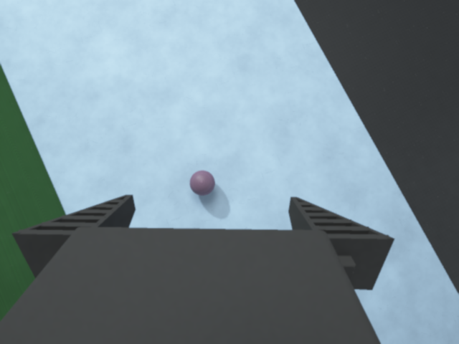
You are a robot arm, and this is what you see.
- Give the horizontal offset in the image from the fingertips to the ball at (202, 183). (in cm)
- left 3.0 cm
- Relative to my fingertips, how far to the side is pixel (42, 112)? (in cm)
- left 29.9 cm
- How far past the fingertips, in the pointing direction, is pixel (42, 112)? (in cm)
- 28.2 cm
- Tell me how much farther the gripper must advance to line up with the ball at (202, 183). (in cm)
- 19.3 cm
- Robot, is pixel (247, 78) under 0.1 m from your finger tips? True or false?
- false
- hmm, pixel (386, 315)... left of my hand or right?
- right
